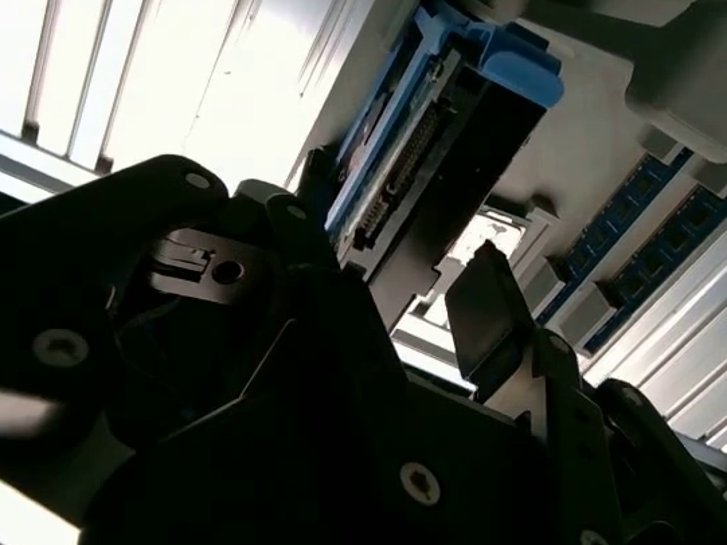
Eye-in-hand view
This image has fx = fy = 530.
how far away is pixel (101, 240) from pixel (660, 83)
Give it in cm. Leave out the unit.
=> 12
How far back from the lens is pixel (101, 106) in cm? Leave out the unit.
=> 27
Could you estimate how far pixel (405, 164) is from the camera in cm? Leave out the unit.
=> 12
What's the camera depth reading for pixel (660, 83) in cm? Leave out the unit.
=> 12
